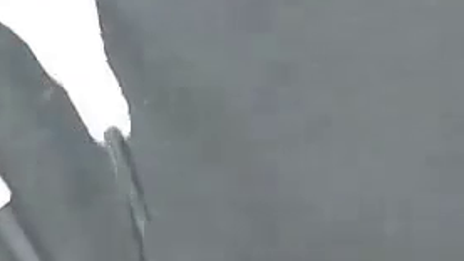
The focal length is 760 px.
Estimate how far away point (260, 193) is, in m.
0.205
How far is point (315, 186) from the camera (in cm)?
21.0
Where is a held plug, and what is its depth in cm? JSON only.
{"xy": [42, 10], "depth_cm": 18.0}
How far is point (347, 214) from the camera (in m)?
0.214
